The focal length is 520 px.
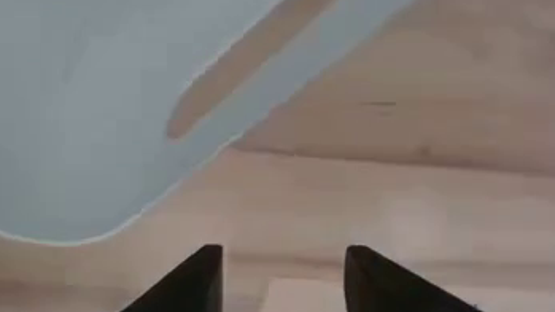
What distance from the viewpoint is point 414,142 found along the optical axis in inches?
8.83

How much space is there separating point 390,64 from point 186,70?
0.249 ft

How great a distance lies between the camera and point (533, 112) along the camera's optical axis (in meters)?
0.22

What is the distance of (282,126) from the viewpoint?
21.3 cm

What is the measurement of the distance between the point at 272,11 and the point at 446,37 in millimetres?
63

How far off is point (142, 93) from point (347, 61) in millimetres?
79

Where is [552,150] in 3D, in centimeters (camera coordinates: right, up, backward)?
(12.0, 0.2, -23.3)

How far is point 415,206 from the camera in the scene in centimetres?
25.2

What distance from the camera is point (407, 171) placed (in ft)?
0.77

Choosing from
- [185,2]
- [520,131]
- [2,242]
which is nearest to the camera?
[185,2]

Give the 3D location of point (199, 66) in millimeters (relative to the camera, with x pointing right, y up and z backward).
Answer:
(-29, 33, -191)

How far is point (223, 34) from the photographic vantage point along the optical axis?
183 millimetres

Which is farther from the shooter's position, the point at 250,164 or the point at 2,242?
the point at 2,242

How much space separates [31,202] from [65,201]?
0.056ft

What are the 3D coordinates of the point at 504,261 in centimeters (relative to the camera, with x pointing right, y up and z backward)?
(12.5, -5.9, -28.9)

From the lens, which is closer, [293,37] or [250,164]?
[293,37]

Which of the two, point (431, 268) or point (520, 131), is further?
point (431, 268)

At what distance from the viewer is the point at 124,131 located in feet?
0.69

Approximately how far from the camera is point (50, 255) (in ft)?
0.86

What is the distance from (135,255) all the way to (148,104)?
0.328 ft

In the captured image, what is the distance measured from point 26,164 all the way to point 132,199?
49 millimetres

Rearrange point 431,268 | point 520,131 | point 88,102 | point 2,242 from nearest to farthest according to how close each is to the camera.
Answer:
point 88,102, point 520,131, point 2,242, point 431,268

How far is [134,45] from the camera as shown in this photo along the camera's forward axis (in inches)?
7.22
